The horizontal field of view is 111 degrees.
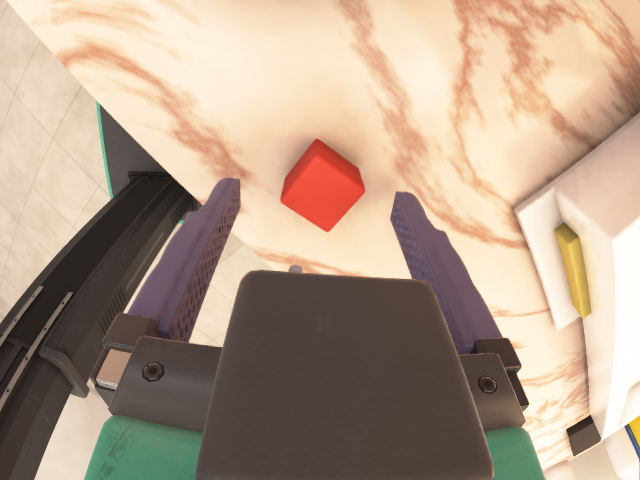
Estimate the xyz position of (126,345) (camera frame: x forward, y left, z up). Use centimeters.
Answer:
(6.7, 4.6, -2.5)

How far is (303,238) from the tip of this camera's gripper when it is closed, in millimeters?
41

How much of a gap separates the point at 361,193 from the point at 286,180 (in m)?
0.041

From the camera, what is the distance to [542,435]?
1.451ft

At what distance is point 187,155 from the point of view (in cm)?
17.1

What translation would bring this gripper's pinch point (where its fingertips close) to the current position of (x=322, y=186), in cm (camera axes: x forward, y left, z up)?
(-1.7, -0.2, 0.4)

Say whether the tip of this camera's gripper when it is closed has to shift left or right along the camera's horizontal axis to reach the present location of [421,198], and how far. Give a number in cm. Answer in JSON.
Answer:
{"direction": "right", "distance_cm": 6.1}

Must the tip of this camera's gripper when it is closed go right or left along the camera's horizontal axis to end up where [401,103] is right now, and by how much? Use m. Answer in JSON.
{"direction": "right", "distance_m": 0.043}

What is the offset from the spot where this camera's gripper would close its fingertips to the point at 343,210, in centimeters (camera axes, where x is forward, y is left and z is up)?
(-1.0, -1.3, -0.7)

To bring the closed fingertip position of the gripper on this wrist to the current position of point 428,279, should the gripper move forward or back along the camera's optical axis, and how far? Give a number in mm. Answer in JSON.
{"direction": "back", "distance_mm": 54}

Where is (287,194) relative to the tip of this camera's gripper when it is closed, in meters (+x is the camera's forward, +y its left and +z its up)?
(-0.015, 0.014, 0.000)

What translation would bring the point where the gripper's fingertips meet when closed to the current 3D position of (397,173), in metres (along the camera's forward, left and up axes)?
(0.011, -0.044, 0.016)

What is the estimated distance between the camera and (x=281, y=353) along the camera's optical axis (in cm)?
3.7

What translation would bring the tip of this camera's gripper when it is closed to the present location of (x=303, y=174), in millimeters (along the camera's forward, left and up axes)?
(-20, 6, 9)

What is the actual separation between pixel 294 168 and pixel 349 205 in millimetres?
36

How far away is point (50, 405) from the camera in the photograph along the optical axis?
310mm

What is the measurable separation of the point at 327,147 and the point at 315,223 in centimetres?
4.0

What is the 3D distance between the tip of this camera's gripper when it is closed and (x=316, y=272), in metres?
0.065

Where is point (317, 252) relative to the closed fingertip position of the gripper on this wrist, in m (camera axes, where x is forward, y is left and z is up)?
(0.040, 0.000, -0.029)

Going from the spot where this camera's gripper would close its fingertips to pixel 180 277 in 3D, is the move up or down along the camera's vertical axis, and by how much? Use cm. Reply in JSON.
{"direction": "down", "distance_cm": 3.2}
